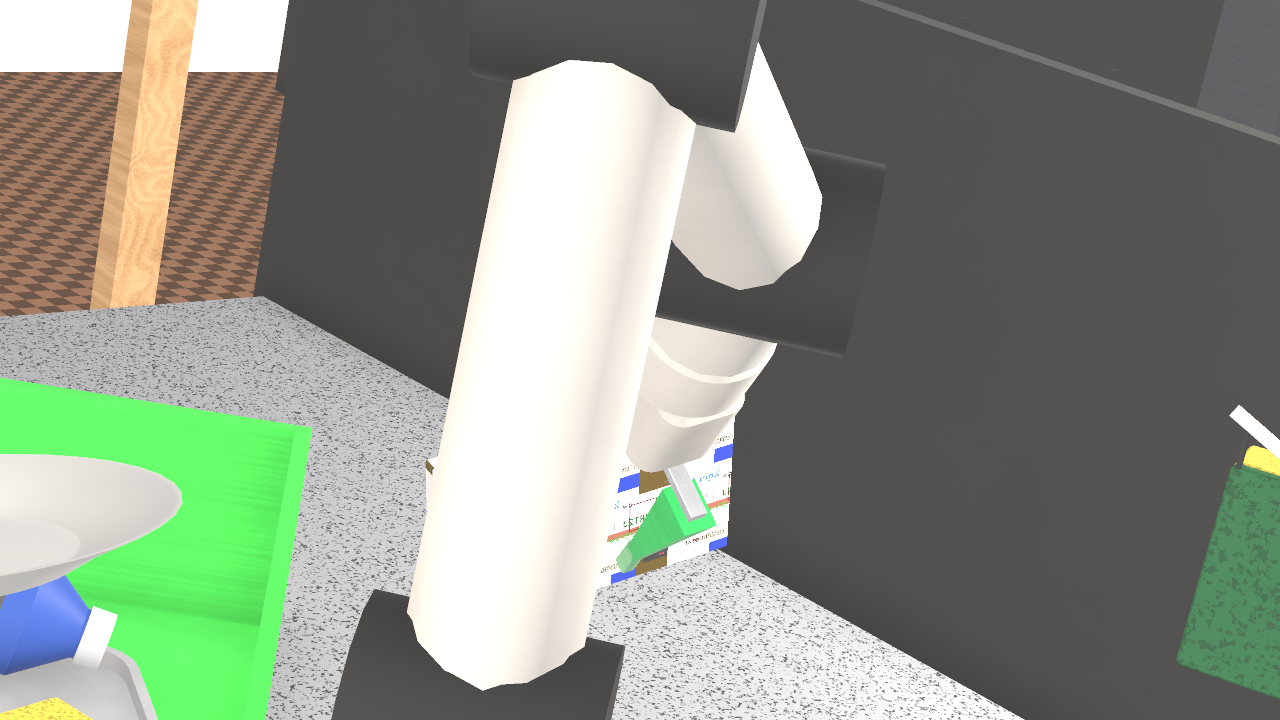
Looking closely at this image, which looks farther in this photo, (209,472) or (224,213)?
(224,213)

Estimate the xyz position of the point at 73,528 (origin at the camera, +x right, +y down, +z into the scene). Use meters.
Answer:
(-0.270, 0.080, 1.203)

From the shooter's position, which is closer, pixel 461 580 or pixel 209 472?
pixel 461 580

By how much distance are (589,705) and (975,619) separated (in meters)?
0.644

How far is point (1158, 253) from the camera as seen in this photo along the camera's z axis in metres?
1.393

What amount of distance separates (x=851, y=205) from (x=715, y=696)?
17.08 inches

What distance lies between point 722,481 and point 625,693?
0.133 m

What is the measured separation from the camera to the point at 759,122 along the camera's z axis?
963mm

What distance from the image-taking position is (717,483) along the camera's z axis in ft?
4.540

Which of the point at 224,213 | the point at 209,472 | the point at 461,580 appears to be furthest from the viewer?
the point at 224,213

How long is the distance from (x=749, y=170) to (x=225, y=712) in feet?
1.547

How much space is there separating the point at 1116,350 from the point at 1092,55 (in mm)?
3371

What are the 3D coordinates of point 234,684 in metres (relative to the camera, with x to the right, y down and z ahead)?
(-0.212, 0.170, 1.319)

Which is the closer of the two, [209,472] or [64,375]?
[209,472]

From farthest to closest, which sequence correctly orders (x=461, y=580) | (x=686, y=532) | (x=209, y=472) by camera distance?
1. (x=209, y=472)
2. (x=686, y=532)
3. (x=461, y=580)

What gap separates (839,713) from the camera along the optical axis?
56.71 inches

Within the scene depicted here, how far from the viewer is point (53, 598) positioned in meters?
1.247

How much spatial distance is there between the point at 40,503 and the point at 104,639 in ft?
0.256

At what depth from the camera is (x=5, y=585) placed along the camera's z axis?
1.098m

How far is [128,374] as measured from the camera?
174.0 cm

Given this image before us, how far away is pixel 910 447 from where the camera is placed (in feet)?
5.009

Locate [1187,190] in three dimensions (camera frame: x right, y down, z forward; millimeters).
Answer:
(299, -93, 1377)

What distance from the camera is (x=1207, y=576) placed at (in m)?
1.054
